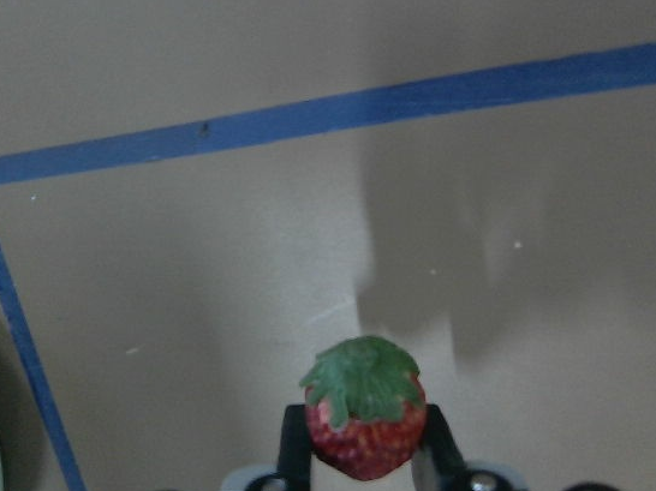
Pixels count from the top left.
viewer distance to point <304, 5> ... 15.2 centimeters
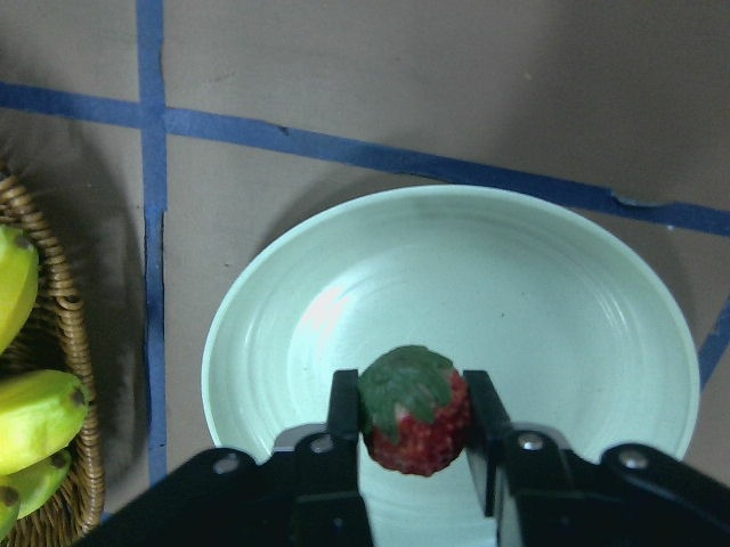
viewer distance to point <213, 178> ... 21.0 centimeters
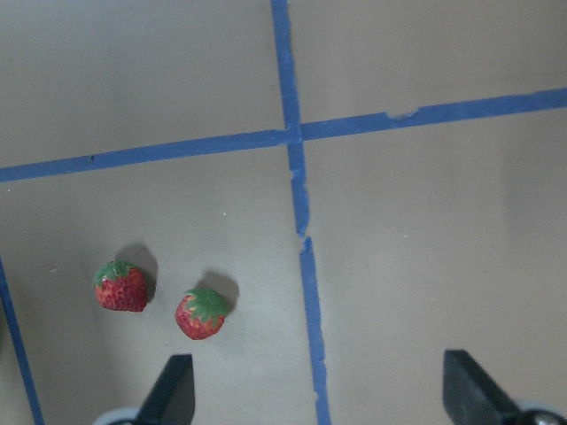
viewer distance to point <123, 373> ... 30.5 centimeters
